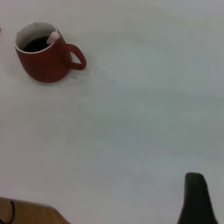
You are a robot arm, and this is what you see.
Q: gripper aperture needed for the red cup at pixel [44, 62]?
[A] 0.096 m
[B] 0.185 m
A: [A] 0.096 m
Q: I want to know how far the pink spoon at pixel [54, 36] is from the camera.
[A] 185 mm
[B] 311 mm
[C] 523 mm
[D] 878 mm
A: [C] 523 mm
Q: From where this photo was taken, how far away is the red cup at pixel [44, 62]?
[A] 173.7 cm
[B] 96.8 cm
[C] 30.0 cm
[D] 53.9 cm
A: [D] 53.9 cm
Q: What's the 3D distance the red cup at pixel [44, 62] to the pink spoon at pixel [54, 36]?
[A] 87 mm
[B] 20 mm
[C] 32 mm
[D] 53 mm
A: [D] 53 mm
